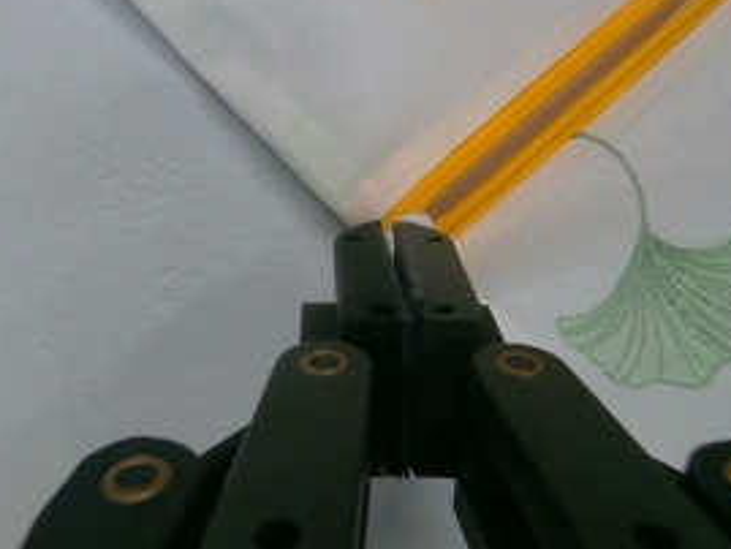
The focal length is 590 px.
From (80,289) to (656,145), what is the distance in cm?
13.5

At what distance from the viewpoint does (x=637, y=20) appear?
0.16 m

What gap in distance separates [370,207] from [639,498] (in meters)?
0.09

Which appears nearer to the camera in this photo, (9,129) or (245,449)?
(245,449)

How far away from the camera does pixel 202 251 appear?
126 millimetres

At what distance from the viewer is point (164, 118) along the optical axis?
0.447 feet

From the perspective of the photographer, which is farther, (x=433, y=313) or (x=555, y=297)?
(x=555, y=297)

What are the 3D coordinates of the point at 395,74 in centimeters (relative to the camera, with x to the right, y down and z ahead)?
(0.7, -4.8, 14.4)

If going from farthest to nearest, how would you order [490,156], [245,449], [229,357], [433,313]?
[490,156], [229,357], [433,313], [245,449]

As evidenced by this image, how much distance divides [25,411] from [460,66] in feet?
0.41

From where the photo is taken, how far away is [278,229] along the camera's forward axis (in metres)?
0.13

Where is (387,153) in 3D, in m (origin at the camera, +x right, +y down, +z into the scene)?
(0.005, -0.028, 0.137)

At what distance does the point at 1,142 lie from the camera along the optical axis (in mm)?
131

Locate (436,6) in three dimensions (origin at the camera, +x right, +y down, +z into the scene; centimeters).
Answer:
(1.8, -6.8, 15.2)

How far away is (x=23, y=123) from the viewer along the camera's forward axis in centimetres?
13.3

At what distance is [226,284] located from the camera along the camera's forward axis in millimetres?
124

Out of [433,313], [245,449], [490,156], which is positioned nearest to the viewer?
[245,449]

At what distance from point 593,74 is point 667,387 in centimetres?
7.8

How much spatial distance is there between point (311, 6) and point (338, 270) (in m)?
0.09

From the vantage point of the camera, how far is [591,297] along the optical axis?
5.06 inches

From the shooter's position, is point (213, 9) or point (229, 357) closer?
point (229, 357)

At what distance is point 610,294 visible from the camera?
129mm

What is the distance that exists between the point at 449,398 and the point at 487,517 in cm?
1.6
